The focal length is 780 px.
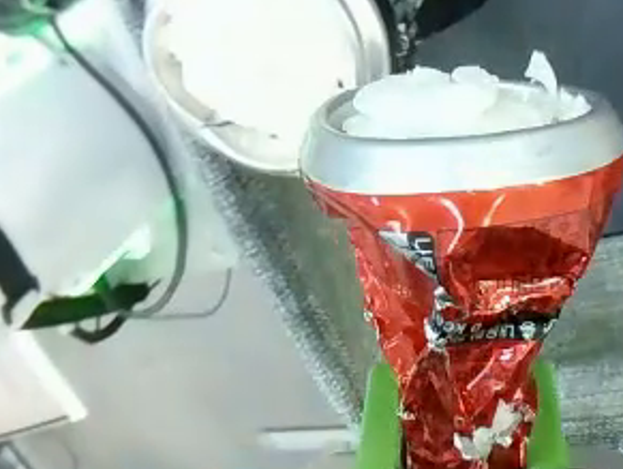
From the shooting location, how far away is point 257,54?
16.0 centimetres

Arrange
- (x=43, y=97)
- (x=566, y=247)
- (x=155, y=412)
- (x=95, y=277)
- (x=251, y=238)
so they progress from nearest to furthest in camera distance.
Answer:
1. (x=566, y=247)
2. (x=251, y=238)
3. (x=43, y=97)
4. (x=95, y=277)
5. (x=155, y=412)

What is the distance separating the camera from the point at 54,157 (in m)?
0.47

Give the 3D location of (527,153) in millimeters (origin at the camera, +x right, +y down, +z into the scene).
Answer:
(29, -11, 100)

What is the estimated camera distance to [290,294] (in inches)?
10.12

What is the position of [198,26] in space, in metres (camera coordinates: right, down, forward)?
(-0.025, -0.044, 0.162)

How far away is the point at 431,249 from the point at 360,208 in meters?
0.01

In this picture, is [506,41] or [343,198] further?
[506,41]

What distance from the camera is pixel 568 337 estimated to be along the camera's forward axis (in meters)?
0.29

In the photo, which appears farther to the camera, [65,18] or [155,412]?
[155,412]

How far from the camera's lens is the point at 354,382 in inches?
11.07

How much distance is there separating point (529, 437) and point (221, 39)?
0.10m

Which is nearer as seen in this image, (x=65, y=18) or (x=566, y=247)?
(x=566, y=247)

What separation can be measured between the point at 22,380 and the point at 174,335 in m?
0.96

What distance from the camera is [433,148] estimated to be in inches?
4.04

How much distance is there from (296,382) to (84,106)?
113.8cm

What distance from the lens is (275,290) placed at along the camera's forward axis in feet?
0.84

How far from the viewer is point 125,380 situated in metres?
1.81

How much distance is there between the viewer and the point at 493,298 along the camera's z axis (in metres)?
0.11

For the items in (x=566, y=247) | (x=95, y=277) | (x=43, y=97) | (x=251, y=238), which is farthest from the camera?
(x=95, y=277)

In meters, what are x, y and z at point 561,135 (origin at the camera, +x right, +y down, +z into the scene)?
(0.033, -0.013, 0.100)

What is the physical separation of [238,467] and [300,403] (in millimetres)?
366

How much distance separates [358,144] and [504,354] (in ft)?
0.13
